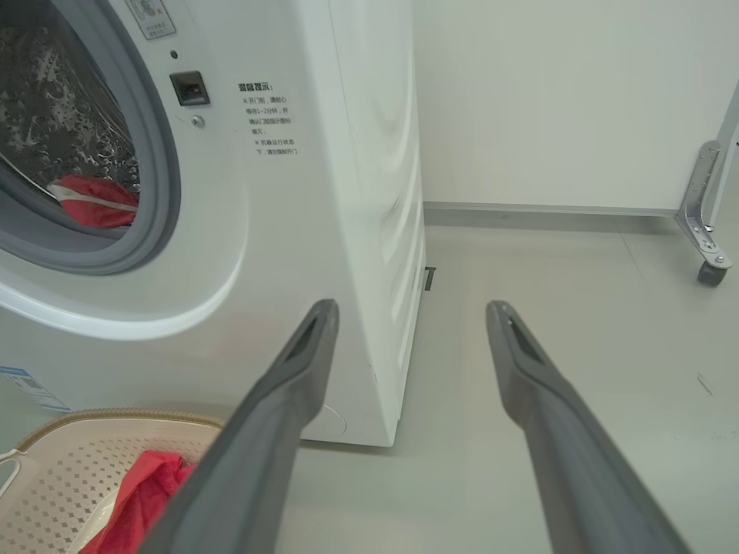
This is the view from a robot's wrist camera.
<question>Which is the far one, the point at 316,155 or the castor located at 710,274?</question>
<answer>The castor located at 710,274 sits farther back.</answer>
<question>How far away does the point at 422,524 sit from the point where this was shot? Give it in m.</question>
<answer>Estimated at 0.422 meters.</answer>
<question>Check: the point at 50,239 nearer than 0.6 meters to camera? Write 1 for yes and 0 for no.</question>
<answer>1</answer>
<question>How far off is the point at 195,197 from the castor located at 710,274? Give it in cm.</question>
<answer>About 84.2 centimeters.</answer>
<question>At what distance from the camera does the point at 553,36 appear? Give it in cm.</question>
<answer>Estimated at 60.9 centimeters.</answer>
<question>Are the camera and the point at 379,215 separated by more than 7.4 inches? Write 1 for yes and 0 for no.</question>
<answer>1</answer>
